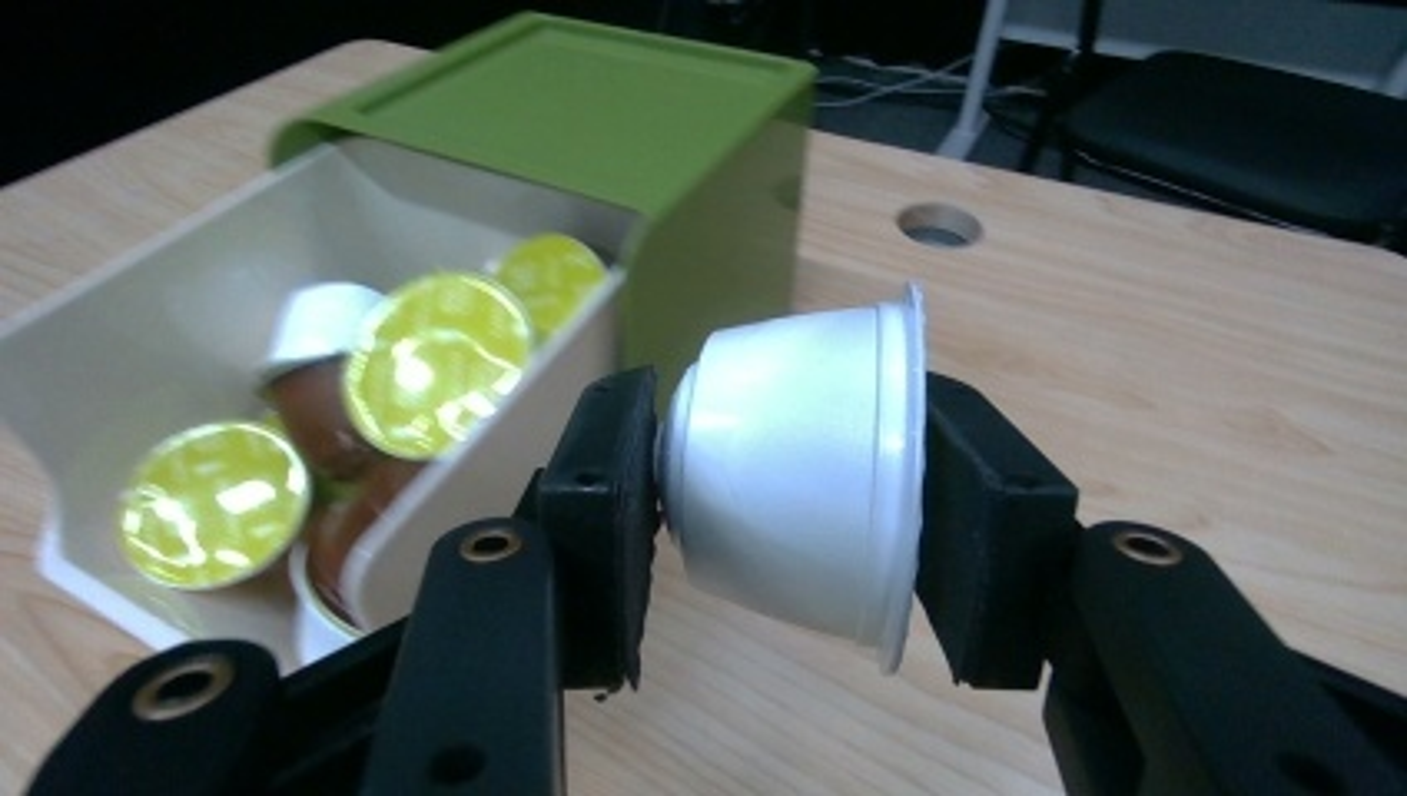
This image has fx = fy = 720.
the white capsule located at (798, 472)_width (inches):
1.2
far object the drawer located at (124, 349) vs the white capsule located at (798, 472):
drawer
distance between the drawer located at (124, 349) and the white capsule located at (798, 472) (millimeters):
223
